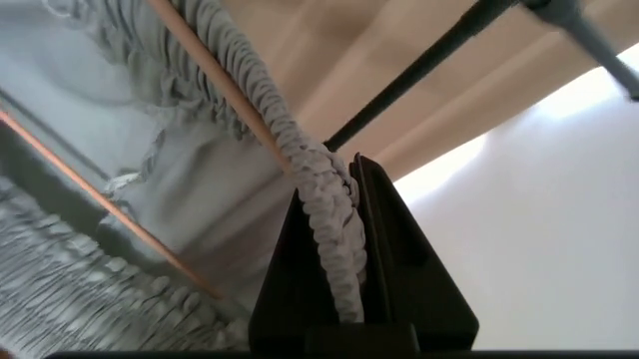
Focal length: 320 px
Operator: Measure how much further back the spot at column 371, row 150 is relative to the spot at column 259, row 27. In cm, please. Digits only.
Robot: 49.7
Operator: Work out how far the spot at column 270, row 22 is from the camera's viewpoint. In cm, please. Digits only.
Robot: 61.4
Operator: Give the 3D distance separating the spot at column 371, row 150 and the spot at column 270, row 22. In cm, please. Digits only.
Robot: 60.9
